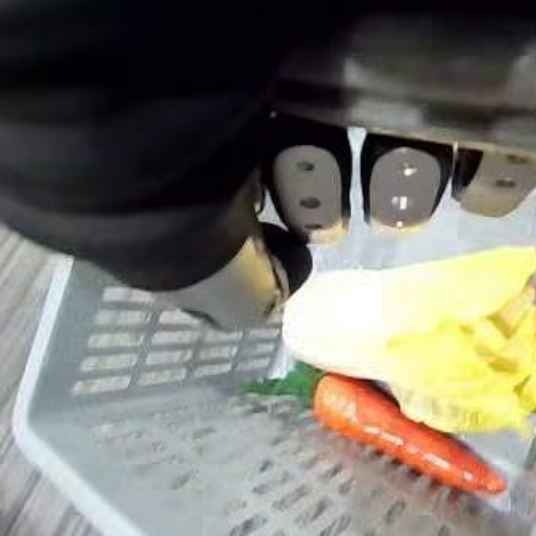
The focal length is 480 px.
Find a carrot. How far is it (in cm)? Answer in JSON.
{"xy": [353, 409], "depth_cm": 32.3}
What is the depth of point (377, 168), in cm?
9.8
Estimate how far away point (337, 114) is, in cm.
7.6
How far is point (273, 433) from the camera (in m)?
0.31
